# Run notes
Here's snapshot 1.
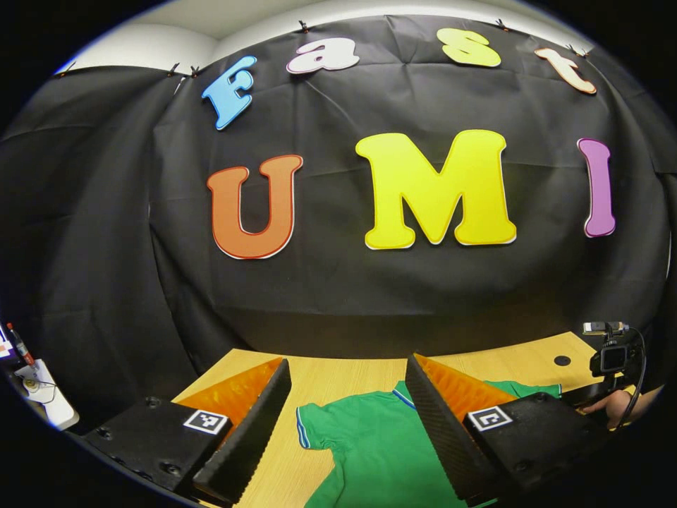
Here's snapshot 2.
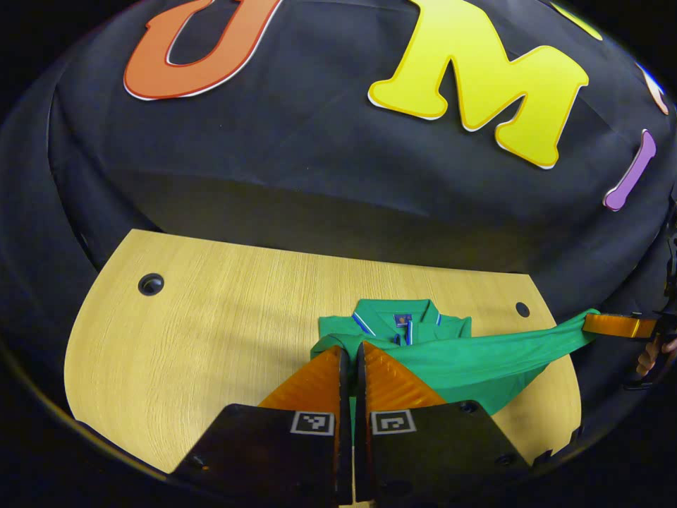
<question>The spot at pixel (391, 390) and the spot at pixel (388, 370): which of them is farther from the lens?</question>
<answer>The spot at pixel (388, 370)</answer>
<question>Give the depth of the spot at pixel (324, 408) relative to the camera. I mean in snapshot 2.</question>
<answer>72 mm</answer>
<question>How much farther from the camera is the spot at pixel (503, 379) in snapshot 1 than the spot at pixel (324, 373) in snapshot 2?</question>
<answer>156 mm</answer>
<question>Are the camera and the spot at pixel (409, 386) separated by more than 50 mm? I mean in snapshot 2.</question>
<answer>Yep</answer>
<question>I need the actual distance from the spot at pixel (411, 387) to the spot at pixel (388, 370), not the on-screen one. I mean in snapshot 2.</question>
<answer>22 mm</answer>
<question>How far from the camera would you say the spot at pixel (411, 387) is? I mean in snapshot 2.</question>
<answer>84 mm</answer>
